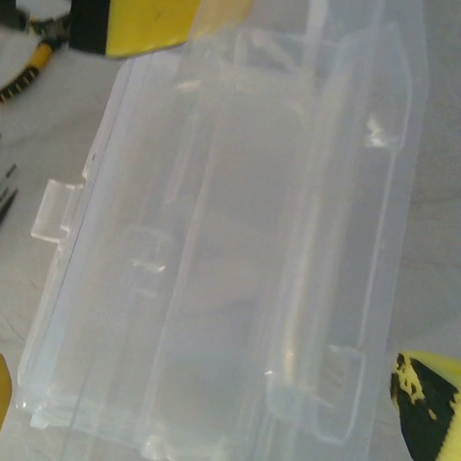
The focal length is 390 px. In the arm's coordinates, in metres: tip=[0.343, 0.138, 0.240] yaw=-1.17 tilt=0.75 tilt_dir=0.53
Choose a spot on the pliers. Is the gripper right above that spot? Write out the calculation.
Pliers: at (30, 70)
Spot straight below the gripper: (234, 348)
Gap right in the picture: about -0.200 m
Gap up in the picture: about 0.279 m
Picture right, in the arm's axes = (cos(yaw), sin(yaw)) = (cos(-1.17), sin(-1.17)) = (0.390, -0.921)
Picture up, in the arm's axes = (-sin(yaw), cos(yaw)) = (0.921, 0.390)
Move = gap right * picture right + gap up * picture up = -0.200 * (0.390, -0.921) + 0.279 * (0.921, 0.390) = (0.179, 0.293) m
Target = tip + move = (0.343, 0.138) + (0.179, 0.293) = (0.522, 0.431) m
Distance to move = sqrt(0.179^2 + 0.293^2) = 0.343 m
Lined up (within 0.02 m)? 0.343 >= 0.02, so no
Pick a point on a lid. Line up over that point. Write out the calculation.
Lid: at (207, 235)
Spot straight below the gripper: (234, 348)
Gap right in the picture: about -0.019 m
Gap up in the picture: about 0.094 m
Picture right, in the arm's axes = (cos(yaw), sin(yaw)) = (cos(-1.17), sin(-1.17)) = (0.390, -0.921)
Picture up, in the arm's axes = (-sin(yaw), cos(yaw)) = (0.921, 0.390)
Move = gap right * picture right + gap up * picture up = -0.019 * (0.390, -0.921) + 0.094 * (0.921, 0.390) = (0.079, 0.054) m
Target = tip + move = (0.343, 0.138) + (0.079, 0.054) = (0.422, 0.192) m
Distance to move = sqrt(0.079^2 + 0.054^2) = 0.096 m
Already lined up (within 0.02 m)? 0.096 >= 0.02, so no
